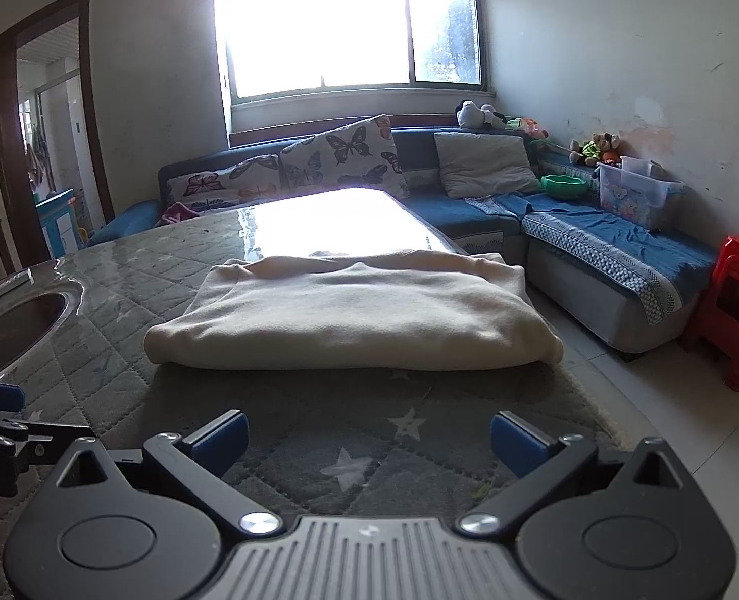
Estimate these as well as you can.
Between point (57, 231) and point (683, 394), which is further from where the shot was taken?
point (57, 231)
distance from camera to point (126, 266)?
roughly 0.47 meters
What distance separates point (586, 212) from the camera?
roughly 1.58 meters
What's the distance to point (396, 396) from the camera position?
roughly 0.22 meters
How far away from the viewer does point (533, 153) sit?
roughly 2.15 meters
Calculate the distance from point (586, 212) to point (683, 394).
roughly 0.97 meters
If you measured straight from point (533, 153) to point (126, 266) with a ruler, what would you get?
roughly 2.37 meters
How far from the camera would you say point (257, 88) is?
roughly 2.42 meters
